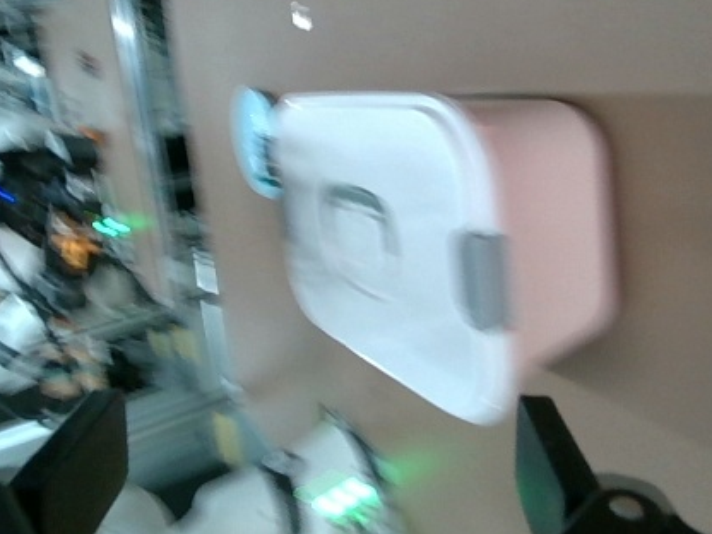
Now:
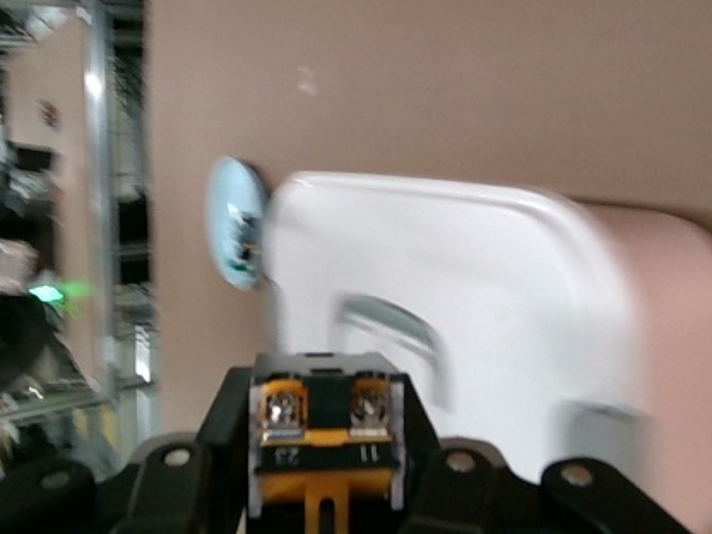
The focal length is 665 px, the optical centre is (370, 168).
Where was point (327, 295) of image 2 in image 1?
[315, 187]
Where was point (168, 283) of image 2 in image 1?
[214, 206]
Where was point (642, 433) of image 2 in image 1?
[501, 248]
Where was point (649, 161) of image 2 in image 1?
[547, 61]
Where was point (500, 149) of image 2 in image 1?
[448, 61]
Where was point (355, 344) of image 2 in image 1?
[339, 219]
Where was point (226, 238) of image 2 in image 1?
[252, 157]
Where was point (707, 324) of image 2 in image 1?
[573, 177]
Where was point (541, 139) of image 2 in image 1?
[475, 50]
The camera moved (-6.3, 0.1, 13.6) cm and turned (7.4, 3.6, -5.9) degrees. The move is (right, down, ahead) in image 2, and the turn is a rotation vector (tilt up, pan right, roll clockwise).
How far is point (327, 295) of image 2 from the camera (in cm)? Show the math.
Match in image 1: (315, 187)
Lens distortion: small
Corrected for the turn = (315, 187) rotated by (-7.4, -3.6, 5.9) degrees = (266, 266)
Parallax in x = 266 - 327 = -61 px
Pixels from centre = 266 - 370 = -104 px
Depth = (focal length · move right - pixels from centre · move ahead) / parallax = (665 · (-6.3) - (-104) · 13.6) / (-61) = (-4189.5 - (-1414.4)) / (-61) = -2775.1 / (-61) = 45.5 cm
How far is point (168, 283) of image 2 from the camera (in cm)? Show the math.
Match in image 1: (214, 206)
Lens distortion: small
Corrected for the turn = (214, 206) rotated by (-7.4, -3.6, 5.9) degrees = (159, 275)
Parallax in x = 159 - 168 = -9 px, too small to triangulate
Depth ≈ 132.4 cm
